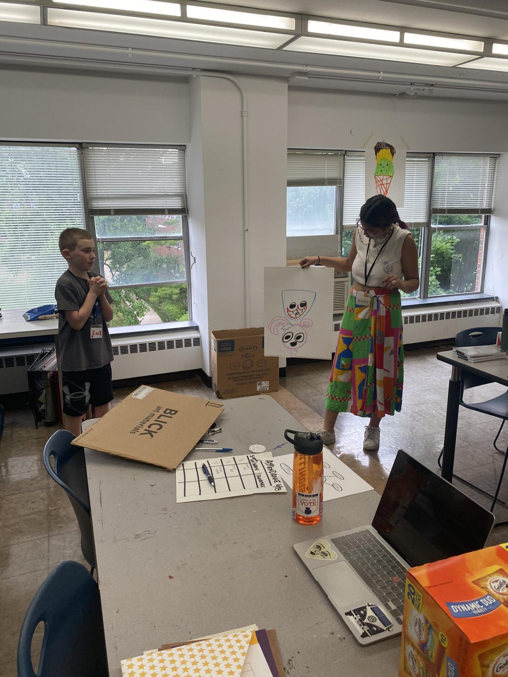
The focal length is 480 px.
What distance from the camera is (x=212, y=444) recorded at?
1.67 meters

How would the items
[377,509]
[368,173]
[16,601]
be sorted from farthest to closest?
1. [368,173]
2. [16,601]
3. [377,509]

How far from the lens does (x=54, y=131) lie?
3857mm

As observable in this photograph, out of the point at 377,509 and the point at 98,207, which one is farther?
the point at 98,207

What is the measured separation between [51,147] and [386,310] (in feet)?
10.2

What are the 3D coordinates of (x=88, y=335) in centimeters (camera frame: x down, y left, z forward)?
(-2, 96, 280)

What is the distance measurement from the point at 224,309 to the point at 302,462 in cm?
325

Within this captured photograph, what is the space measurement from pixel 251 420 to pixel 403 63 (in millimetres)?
3430

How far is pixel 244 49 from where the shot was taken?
3354 millimetres

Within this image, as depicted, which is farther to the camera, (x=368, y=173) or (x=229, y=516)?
(x=368, y=173)

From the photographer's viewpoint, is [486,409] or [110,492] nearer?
[110,492]

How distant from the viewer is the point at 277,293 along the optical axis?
7.90 feet

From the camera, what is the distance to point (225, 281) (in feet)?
14.2

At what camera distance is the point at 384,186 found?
4906mm

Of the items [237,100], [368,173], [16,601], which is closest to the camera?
[16,601]

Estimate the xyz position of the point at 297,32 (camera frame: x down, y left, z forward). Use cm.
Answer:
(-178, -25, 279)

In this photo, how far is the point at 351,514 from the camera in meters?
1.29

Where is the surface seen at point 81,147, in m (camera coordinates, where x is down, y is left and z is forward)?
(-1.63, 1.47, 4.10)

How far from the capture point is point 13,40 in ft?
9.96

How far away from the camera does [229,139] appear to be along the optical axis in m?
4.07

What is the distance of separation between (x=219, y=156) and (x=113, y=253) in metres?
1.32

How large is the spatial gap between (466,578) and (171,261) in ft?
13.9

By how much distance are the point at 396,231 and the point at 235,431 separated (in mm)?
1659
